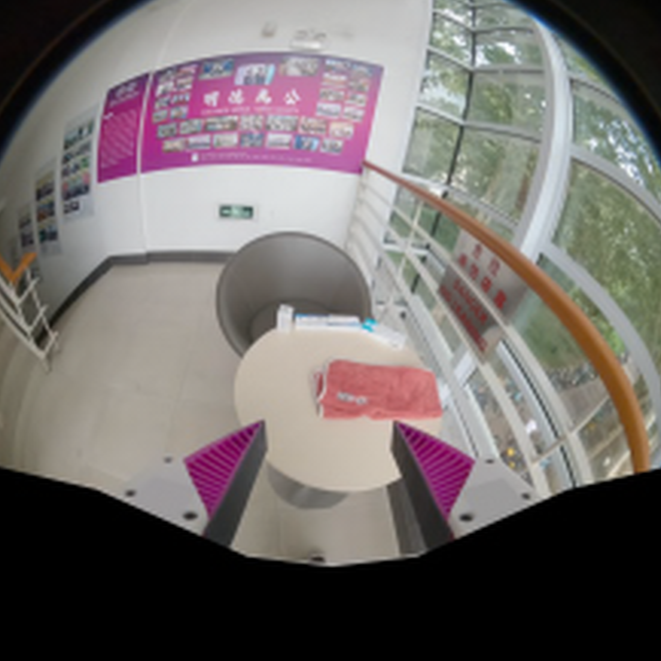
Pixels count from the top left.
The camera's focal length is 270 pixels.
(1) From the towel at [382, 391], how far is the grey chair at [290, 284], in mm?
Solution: 954 mm
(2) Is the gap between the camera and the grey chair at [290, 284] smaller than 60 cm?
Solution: no
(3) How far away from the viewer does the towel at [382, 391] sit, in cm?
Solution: 72.7 cm
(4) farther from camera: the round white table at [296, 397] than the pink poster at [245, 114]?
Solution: no
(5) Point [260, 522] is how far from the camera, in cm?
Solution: 103.2 cm
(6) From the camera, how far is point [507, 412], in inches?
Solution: 24.5 in
